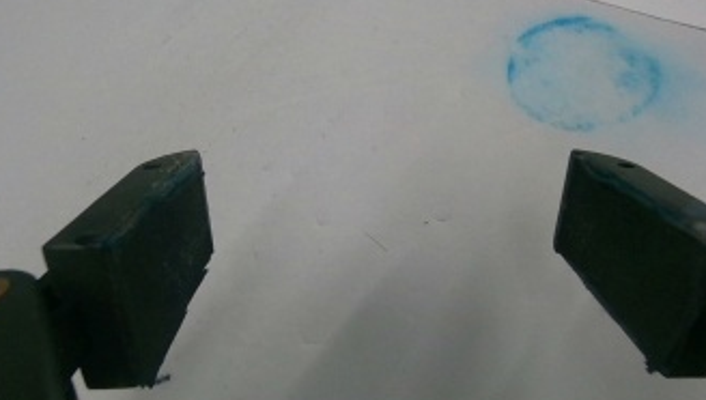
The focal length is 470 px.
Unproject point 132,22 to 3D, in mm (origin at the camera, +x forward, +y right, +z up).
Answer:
(219, -103, 83)

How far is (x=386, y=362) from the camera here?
118 mm

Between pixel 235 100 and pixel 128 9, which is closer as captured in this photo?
pixel 235 100

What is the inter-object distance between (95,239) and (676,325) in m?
0.088

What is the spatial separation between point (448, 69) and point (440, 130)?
26 mm

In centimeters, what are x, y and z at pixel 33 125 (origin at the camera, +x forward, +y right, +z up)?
(19.6, -13.4, 3.1)

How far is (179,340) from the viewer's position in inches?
5.23

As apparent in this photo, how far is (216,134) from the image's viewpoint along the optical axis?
17.0 cm

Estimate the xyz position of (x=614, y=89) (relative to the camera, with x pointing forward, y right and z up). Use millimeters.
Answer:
(144, 81, 34)

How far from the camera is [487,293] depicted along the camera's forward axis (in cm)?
12.1

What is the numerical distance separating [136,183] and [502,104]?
0.113m

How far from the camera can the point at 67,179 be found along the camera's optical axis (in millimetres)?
176

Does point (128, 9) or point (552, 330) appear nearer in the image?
point (552, 330)

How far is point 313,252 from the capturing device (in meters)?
0.138

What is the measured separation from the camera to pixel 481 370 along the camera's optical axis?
11.2 cm

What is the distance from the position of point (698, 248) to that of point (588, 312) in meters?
0.053

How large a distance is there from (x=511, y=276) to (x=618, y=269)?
0.041 metres

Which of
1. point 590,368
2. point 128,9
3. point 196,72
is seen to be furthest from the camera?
point 128,9

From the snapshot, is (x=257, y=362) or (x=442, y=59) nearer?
(x=257, y=362)

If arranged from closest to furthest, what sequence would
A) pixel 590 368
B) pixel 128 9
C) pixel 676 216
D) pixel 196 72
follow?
1. pixel 676 216
2. pixel 590 368
3. pixel 196 72
4. pixel 128 9

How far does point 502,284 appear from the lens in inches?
4.77

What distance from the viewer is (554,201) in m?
0.130

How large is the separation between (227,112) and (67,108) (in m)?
0.077
